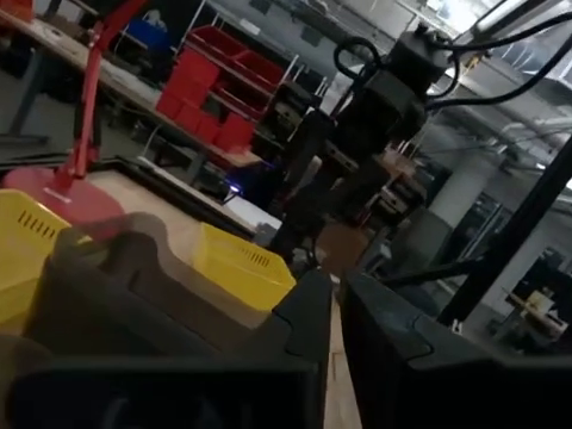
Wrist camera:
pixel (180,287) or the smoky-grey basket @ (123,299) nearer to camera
smoky-grey basket @ (123,299)

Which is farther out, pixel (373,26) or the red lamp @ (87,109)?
pixel (373,26)

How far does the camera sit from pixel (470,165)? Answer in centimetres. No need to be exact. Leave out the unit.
459

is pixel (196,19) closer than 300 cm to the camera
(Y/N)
N

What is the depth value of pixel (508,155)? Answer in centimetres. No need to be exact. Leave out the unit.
447

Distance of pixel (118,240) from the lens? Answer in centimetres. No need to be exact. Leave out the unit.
33

